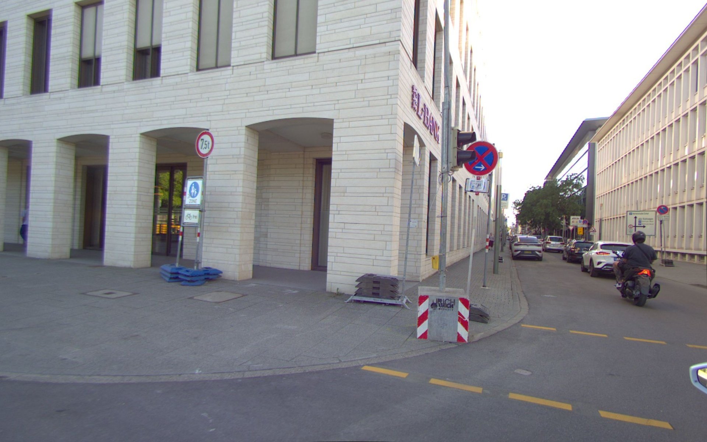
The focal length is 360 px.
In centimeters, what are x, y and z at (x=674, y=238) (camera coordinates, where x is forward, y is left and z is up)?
(2691, -2358, -103)

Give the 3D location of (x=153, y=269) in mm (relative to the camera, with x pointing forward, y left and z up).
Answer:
(9713, 5439, -1188)

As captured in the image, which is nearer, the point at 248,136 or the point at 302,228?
the point at 248,136

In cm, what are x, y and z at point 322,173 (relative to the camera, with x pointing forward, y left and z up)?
(1200, 113, 160)

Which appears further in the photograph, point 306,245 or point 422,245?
point 306,245

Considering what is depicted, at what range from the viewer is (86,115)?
35.5ft

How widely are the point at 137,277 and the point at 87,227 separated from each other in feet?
30.7

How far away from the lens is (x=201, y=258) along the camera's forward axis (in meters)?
9.15

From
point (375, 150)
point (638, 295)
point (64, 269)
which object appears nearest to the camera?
point (375, 150)

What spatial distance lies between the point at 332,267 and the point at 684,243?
97.3 ft

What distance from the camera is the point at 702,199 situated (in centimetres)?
2330

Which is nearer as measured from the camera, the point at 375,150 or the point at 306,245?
the point at 375,150

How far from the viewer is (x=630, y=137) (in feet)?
130

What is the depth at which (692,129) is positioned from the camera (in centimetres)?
2463

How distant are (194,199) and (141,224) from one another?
2989 millimetres

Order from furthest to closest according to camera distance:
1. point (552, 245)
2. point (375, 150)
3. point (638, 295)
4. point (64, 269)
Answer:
point (552, 245) → point (64, 269) → point (638, 295) → point (375, 150)

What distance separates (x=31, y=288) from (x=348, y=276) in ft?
20.4

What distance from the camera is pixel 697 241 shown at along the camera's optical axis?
2349 cm

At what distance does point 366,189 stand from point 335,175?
0.80 metres

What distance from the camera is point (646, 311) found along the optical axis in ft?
24.6

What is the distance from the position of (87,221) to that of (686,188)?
3642cm

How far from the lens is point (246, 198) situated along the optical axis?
9.07 m

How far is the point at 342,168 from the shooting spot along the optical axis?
7.81m
